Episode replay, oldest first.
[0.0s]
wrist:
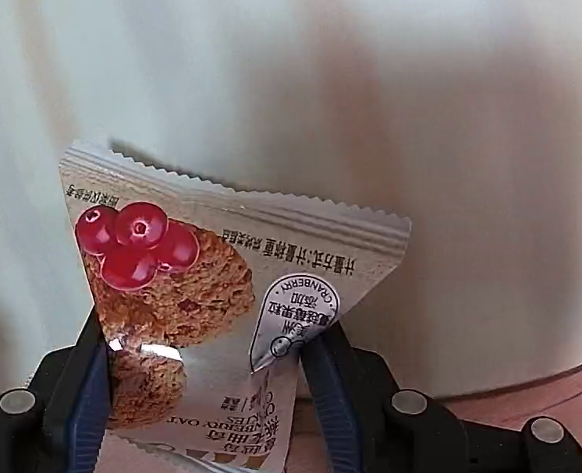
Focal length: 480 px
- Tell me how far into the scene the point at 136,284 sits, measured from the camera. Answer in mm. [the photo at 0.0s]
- Maybe 89 millimeters.
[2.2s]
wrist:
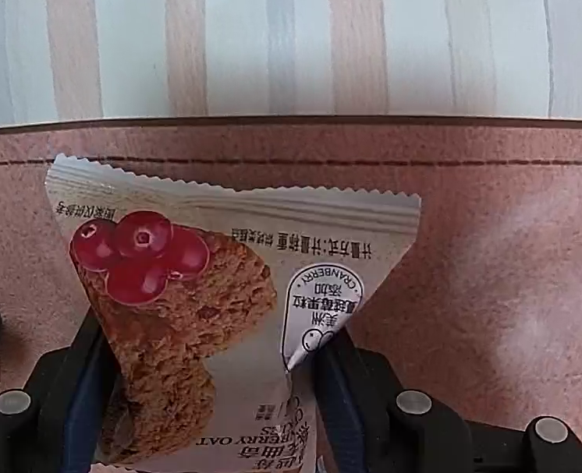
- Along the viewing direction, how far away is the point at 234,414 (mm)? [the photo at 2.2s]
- Roughly 94 millimeters from the viewpoint.
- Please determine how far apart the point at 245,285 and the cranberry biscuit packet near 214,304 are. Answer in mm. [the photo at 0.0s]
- It's about 7 millimeters.
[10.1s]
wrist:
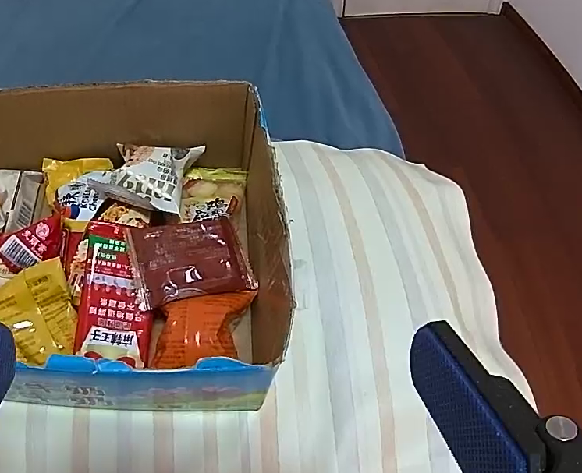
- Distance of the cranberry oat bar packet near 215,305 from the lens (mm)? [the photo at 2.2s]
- Close to 90 millimeters.
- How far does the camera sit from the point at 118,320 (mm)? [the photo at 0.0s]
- 90 millimeters from the camera.
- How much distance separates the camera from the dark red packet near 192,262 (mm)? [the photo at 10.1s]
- Roughly 358 millimeters.
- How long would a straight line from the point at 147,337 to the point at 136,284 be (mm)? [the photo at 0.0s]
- Roughly 11 millimeters.
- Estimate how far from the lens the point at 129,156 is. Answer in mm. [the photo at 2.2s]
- I'd estimate 124 millimeters.
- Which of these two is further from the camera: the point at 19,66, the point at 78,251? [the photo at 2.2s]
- Farther: the point at 19,66
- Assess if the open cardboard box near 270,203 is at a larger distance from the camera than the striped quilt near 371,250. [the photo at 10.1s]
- no
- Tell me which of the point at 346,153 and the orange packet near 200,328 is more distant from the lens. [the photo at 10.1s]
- The point at 346,153 is the farther one.
